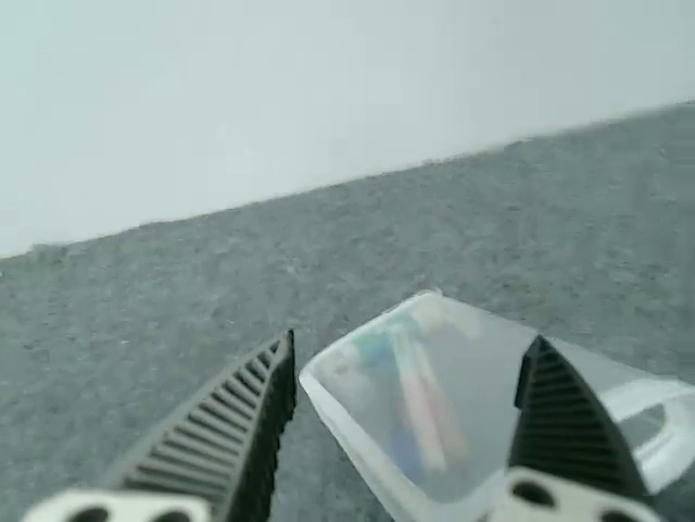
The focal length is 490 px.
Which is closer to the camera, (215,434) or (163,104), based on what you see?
(215,434)

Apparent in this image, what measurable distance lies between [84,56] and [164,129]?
81 mm

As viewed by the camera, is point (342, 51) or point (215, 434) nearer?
point (215, 434)

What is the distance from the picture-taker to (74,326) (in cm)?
41.0

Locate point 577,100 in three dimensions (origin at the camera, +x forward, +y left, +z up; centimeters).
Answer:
(49.2, -23.1, 16.5)

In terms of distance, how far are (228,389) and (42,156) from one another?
0.43m

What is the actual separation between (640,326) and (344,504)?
227mm

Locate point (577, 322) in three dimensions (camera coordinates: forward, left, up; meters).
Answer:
(0.341, -0.160, -0.040)

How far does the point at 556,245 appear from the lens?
1.258ft

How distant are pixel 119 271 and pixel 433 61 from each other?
0.34 m

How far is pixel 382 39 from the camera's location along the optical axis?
0.41m

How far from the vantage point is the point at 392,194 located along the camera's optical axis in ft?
1.46

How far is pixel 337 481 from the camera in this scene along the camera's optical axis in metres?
0.29

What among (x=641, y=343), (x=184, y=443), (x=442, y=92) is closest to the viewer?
(x=184, y=443)

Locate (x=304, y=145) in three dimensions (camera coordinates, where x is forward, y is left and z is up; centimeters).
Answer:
(47.4, 4.1, 11.6)

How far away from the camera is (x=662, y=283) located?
1.155 feet

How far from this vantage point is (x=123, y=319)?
0.41m

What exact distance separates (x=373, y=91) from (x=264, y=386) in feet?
1.28

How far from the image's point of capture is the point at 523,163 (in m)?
0.45

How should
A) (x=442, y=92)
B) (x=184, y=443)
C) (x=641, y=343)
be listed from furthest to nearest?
(x=442, y=92) → (x=641, y=343) → (x=184, y=443)

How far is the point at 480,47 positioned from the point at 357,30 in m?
0.11

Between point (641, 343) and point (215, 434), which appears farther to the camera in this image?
point (641, 343)

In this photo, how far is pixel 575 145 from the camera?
461 millimetres
